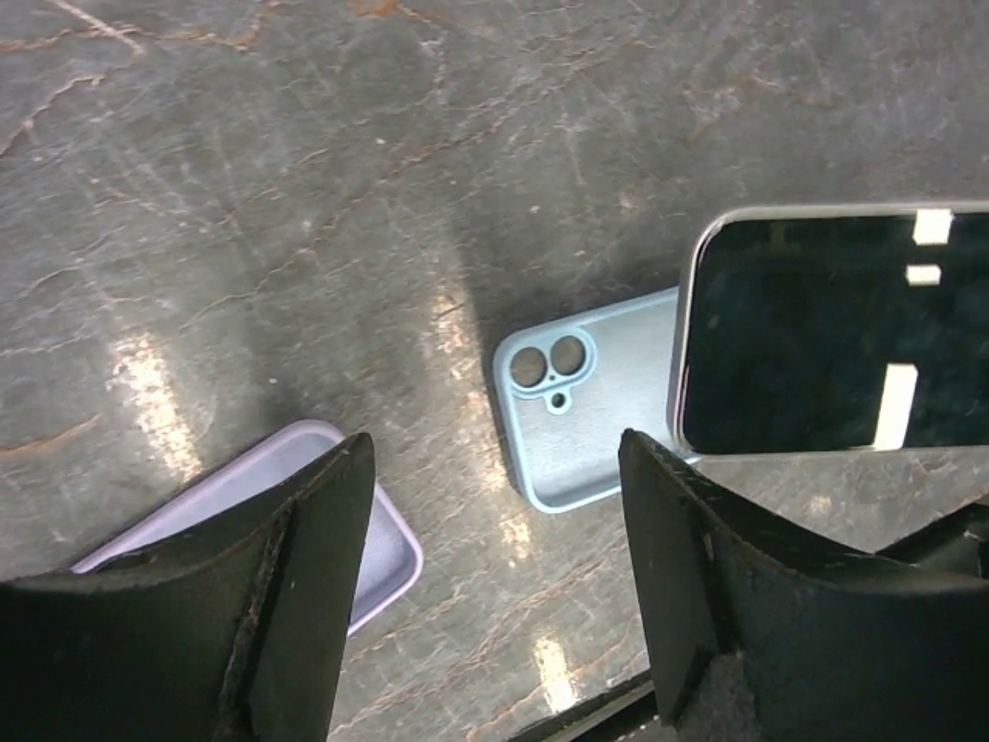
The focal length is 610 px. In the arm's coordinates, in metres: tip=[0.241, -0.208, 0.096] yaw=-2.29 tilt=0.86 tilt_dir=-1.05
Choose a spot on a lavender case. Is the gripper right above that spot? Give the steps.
Lavender case: pixel (393, 552)
Going straight down, the gripper lands at: (418, 406)
Error right in the image ~ -0.011 m
Error up in the image ~ -0.055 m
Image right, in the arm's axes = (cos(yaw), sin(yaw)) = (cos(-2.29), sin(-2.29)) = (-0.659, -0.752)
Image up, in the arm's axes = (-sin(yaw), cos(yaw)) = (0.752, -0.659)
Move = error right * image right + error up * image up = -0.011 * (-0.659, -0.752) + (-0.055) * (0.752, -0.659) = (-0.034, 0.045) m
Target = tip + move = (0.241, -0.208) + (-0.034, 0.045) = (0.207, -0.163) m
Distance to move = sqrt((-0.034)**2 + 0.045**2) = 0.056 m
Lined up (within 0.02 m)? 0.056 >= 0.02, so no
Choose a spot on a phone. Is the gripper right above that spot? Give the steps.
Phone: pixel (832, 333)
Going straight down, the gripper lands at: (418, 406)
Error right in the image ~ 0.085 m
Error up in the image ~ 0.028 m
Image right, in the arm's axes = (cos(yaw), sin(yaw)) = (cos(-2.29), sin(-2.29)) = (-0.659, -0.752)
Image up, in the arm's axes = (-sin(yaw), cos(yaw)) = (0.752, -0.659)
Move = error right * image right + error up * image up = 0.085 * (-0.659, -0.752) + 0.028 * (0.752, -0.659) = (-0.035, -0.082) m
Target = tip + move = (0.241, -0.208) + (-0.035, -0.082) = (0.206, -0.290) m
Distance to move = sqrt((-0.035)**2 + (-0.082)**2) = 0.089 m
Lined up (within 0.02 m)? 0.089 >= 0.02, so no
